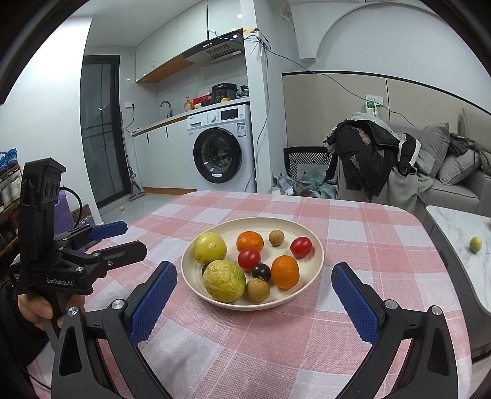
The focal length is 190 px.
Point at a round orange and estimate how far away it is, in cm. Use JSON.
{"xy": [249, 240], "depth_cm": 26.3}
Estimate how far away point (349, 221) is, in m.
0.342
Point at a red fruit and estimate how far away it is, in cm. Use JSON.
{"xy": [300, 247], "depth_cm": 24.9}
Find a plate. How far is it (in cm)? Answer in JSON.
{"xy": [311, 265], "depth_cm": 23.4}
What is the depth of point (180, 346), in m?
0.145
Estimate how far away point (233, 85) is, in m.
1.555
